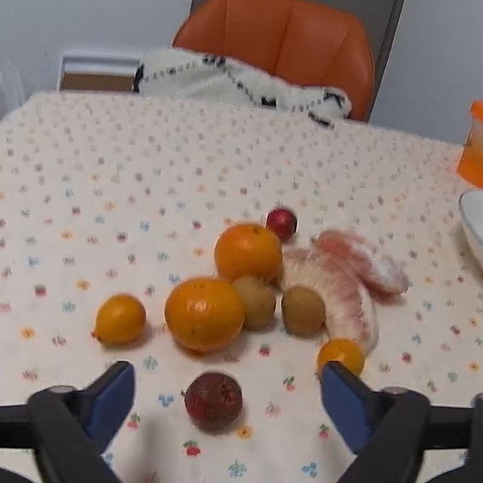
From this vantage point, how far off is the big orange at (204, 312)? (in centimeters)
20.5 cm
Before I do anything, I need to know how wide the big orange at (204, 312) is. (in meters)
0.038 m
